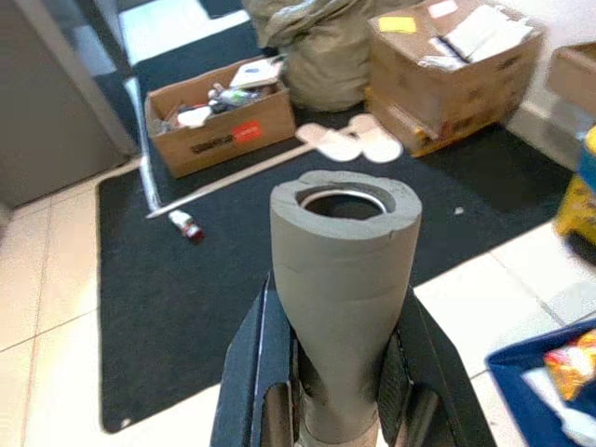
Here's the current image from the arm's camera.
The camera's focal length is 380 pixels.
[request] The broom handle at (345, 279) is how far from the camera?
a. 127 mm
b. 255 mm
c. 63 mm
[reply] c
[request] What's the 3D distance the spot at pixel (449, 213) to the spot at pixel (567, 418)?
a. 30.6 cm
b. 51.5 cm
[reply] b
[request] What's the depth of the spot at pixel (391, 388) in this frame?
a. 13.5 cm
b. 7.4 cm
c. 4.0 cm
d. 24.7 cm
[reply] b
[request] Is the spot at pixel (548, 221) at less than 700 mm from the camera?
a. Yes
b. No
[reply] b
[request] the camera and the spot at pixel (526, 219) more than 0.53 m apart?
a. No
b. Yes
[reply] b
